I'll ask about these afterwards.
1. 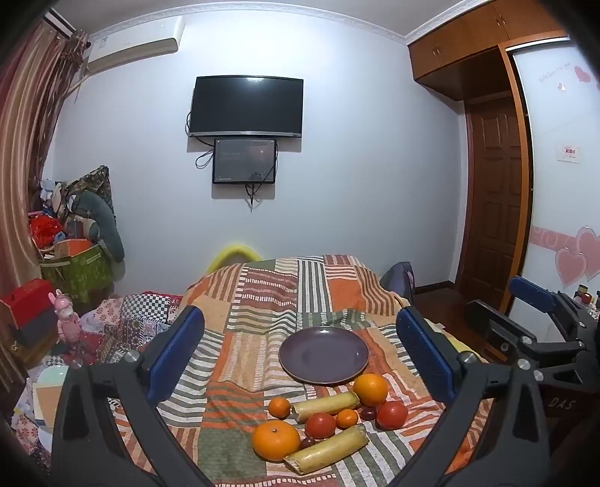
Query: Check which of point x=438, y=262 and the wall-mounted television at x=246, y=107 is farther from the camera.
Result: point x=438, y=262
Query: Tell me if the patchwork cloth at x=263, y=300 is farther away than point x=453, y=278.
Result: no
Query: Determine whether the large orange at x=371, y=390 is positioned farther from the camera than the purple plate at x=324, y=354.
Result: no
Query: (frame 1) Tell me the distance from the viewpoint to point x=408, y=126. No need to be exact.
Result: 1.6 m
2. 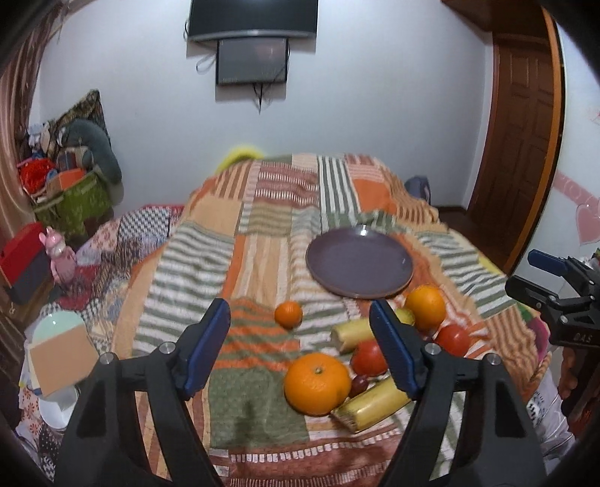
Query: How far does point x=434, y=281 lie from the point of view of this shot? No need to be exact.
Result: 0.4 m
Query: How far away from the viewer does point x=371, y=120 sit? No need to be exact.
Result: 1.4 m
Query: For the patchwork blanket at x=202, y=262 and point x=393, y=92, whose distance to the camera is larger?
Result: point x=393, y=92
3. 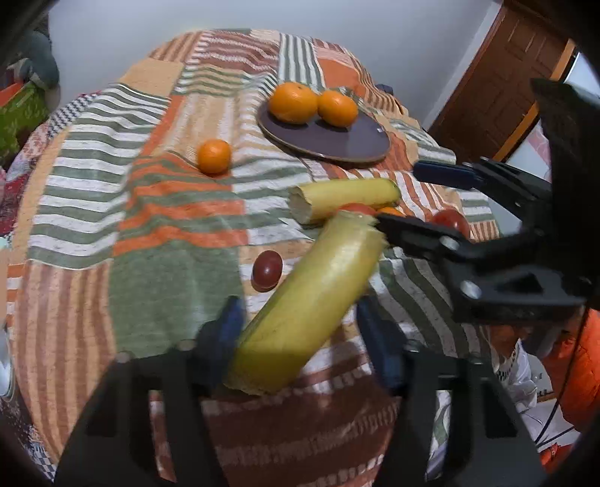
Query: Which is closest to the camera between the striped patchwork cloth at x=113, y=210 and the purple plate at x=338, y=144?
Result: the striped patchwork cloth
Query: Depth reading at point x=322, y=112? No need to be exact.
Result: 0.3 m
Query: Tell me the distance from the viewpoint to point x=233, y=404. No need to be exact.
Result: 0.1 m
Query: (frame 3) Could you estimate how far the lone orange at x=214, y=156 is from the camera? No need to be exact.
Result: 0.2 m
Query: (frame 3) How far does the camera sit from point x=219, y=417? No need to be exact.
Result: 0.1 m
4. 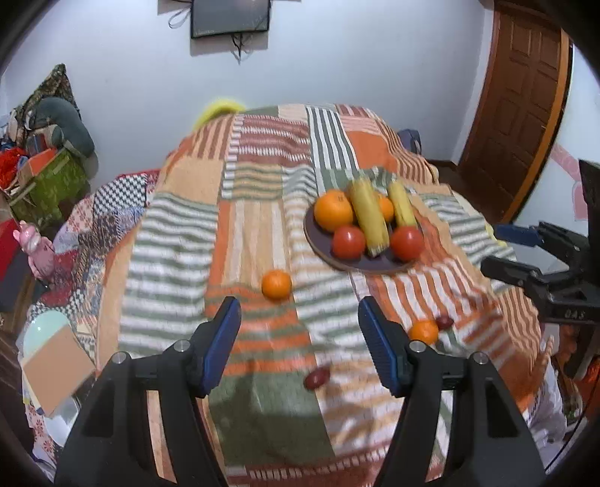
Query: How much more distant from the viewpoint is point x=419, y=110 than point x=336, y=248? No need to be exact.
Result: 1.1 m
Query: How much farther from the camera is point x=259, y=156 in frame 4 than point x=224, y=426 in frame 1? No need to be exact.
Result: 0.2 m
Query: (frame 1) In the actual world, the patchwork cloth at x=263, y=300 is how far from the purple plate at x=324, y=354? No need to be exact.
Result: 0.3 m
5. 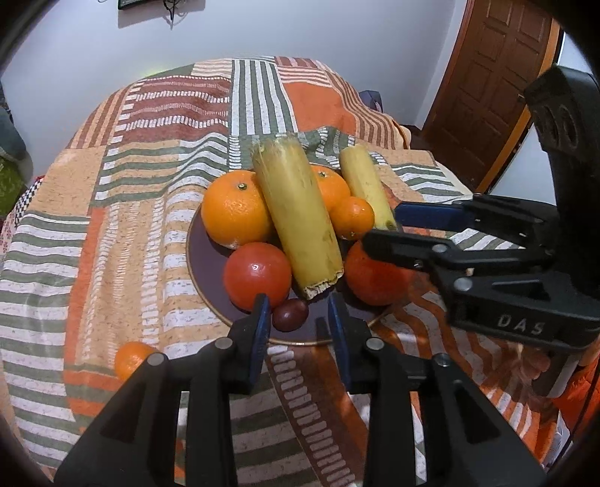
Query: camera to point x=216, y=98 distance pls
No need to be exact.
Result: 0.3 m
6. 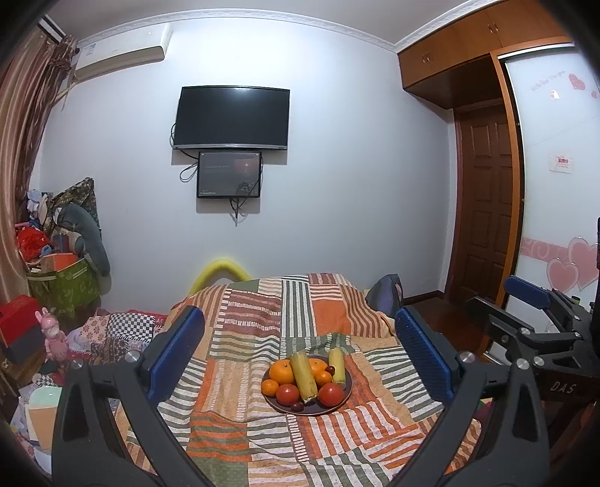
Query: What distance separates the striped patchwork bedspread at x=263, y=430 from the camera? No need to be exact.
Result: 0.3 m
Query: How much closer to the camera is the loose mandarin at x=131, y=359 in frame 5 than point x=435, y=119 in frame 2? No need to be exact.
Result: 1.3 m
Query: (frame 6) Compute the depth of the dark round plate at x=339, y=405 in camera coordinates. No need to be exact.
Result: 0.4 m
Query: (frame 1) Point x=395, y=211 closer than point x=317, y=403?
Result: no
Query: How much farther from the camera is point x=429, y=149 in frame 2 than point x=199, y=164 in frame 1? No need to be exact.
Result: 0.2 m
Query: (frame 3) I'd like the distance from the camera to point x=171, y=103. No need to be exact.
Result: 0.3 m
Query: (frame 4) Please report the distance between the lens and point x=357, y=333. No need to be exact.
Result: 0.2 m
